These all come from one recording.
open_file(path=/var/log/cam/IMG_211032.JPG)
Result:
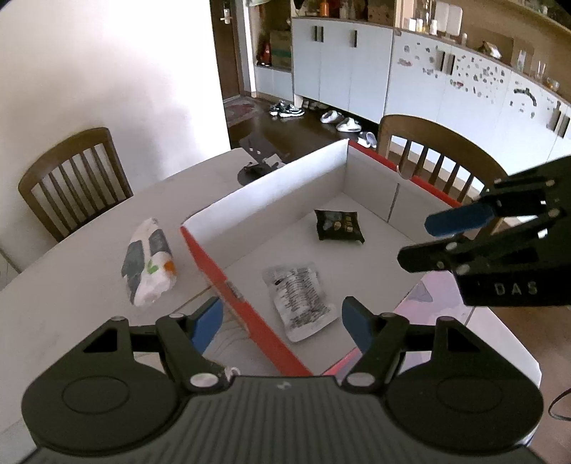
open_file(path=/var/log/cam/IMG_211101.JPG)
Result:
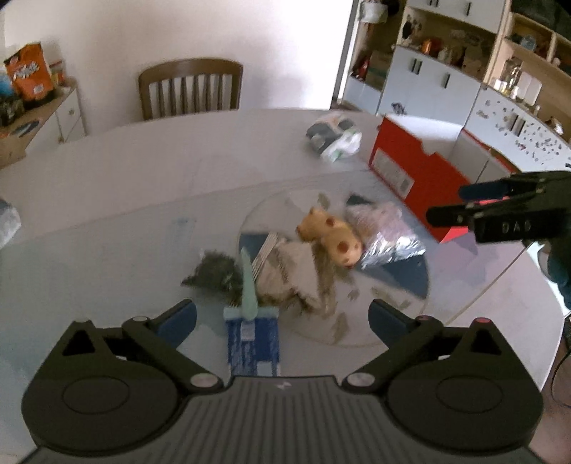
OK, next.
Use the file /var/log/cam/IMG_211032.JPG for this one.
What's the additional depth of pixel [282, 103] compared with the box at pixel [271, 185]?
~2.042 metres
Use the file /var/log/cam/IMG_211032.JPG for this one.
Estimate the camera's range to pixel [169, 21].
~0.731 metres
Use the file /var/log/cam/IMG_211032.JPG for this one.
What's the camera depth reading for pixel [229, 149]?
~1.369 metres
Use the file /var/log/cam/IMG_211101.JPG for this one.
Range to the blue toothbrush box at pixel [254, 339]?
~0.220 metres
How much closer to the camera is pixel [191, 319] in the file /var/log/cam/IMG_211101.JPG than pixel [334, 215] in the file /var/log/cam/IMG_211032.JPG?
0.266 metres
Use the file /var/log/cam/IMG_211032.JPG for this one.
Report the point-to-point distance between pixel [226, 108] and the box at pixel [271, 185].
~2.677 metres
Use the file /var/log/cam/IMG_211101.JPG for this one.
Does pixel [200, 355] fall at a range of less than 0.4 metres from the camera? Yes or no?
Yes
